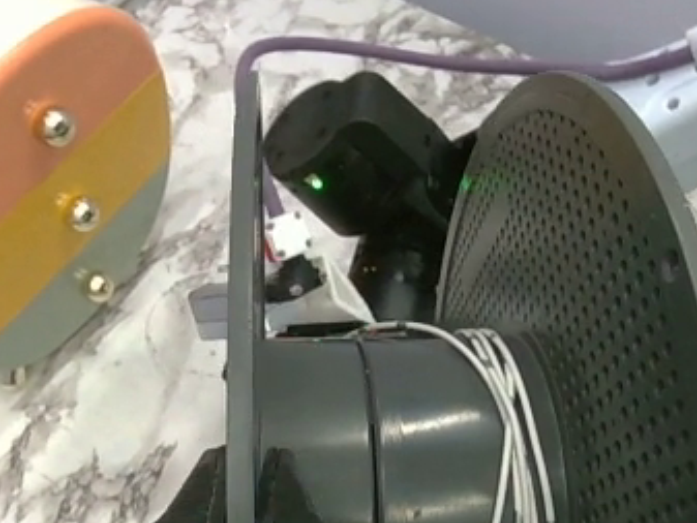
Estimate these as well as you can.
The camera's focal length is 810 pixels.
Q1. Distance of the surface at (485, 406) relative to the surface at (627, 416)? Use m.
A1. 0.033 metres

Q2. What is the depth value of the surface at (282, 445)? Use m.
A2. 0.151 metres

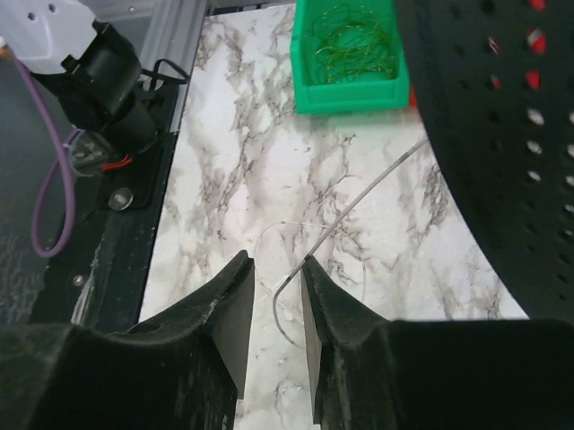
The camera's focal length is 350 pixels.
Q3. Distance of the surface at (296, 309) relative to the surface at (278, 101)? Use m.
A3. 0.259 metres

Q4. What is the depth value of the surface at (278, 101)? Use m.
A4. 0.442 metres

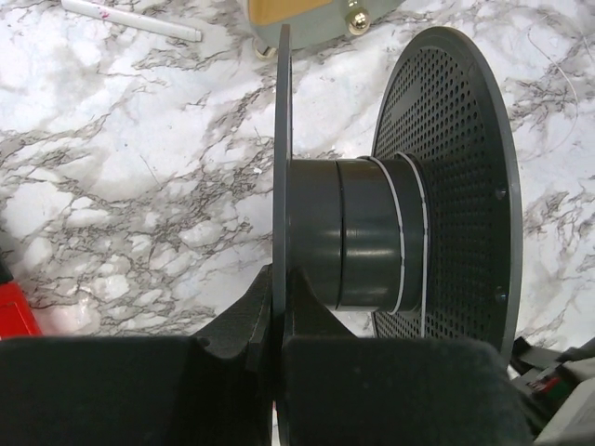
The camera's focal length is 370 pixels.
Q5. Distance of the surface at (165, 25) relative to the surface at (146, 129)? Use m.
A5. 0.104 metres

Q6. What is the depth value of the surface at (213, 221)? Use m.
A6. 0.357 metres

